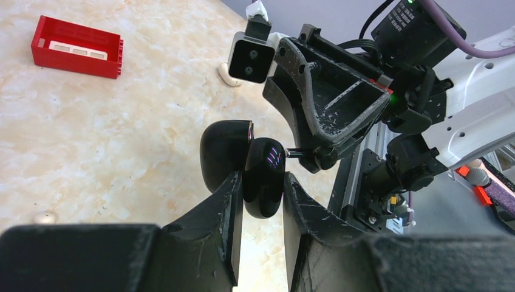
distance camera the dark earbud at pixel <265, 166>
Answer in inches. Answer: 5.1 in
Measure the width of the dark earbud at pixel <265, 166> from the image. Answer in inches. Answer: 0.8 in
